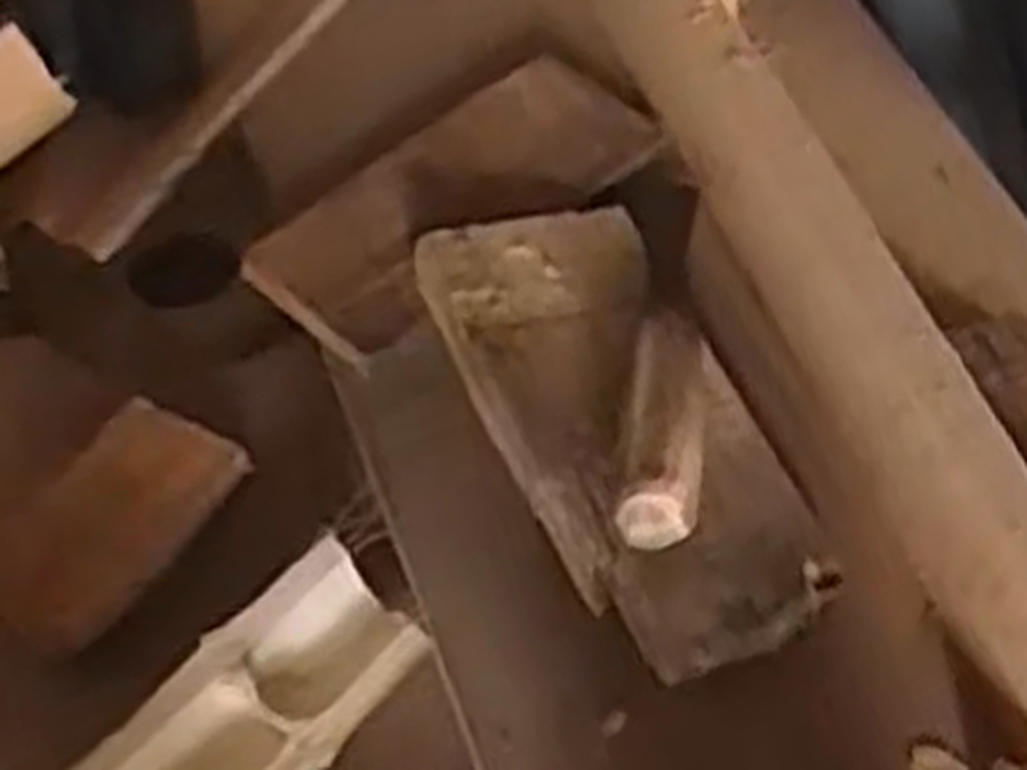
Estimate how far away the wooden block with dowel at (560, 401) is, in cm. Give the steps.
Edge pixels: (491, 224), (759, 655)
Physical span ≈ 19.9 cm
Span in the image = √((759 − 491)² + (655 − 224)²) = 508 px
Focal length ≈ 1670 px
Distance from the camera = focal length × physical span / span in the image = 1670 × 19.9 / 508 = 65.4 cm
